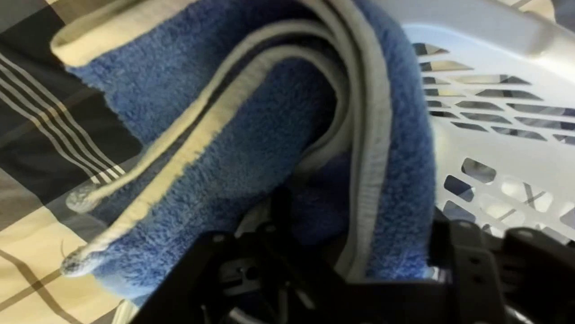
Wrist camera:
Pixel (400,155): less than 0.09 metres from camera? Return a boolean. False
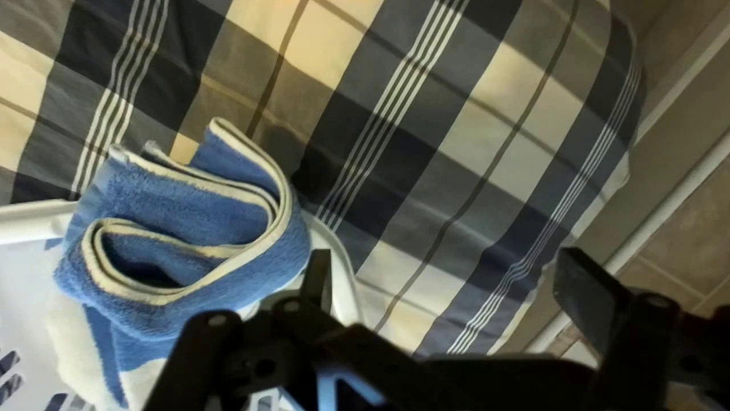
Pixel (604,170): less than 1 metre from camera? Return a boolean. True
